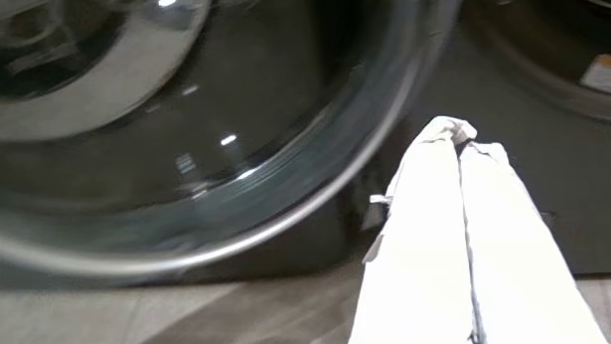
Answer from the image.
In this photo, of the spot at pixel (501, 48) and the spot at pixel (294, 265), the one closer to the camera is the spot at pixel (501, 48).
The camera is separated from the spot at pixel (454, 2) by 0.55 meters.
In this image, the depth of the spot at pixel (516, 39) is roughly 0.67 meters.
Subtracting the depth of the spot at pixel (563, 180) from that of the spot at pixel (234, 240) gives -0.29 meters.
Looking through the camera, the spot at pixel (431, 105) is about 0.70 meters away.
